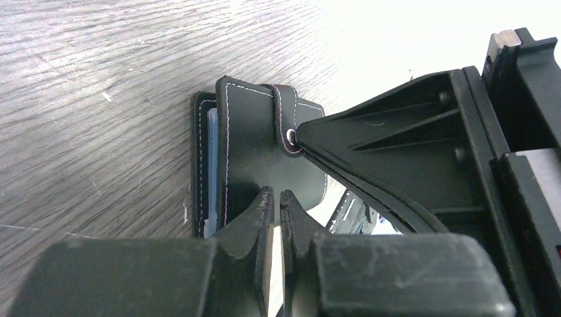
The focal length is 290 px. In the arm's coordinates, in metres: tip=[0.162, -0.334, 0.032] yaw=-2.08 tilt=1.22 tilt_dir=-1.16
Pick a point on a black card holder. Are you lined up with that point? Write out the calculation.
Black card holder: pixel (251, 152)
Spot straight below the gripper: (275, 194)
Gap right in the image ≈ -0.018 m
Gap up in the image ≈ 0.022 m
Image right, in the arm's axes = (cos(yaw), sin(yaw)) = (cos(-2.08), sin(-2.08)) = (-0.487, -0.873)
Image up, in the arm's axes = (-sin(yaw), cos(yaw)) = (0.873, -0.487)
Move = gap right × image right + gap up × image up = -0.018 × (-0.487, -0.873) + 0.022 × (0.873, -0.487) = (0.028, 0.005) m
Target = tip + move = (0.162, -0.334) + (0.028, 0.005) = (0.190, -0.329) m
Length of the move = √(0.028² + 0.005²) = 0.028 m
Lined up (within 0.02 m)? 0.028 ≥ 0.02, so no
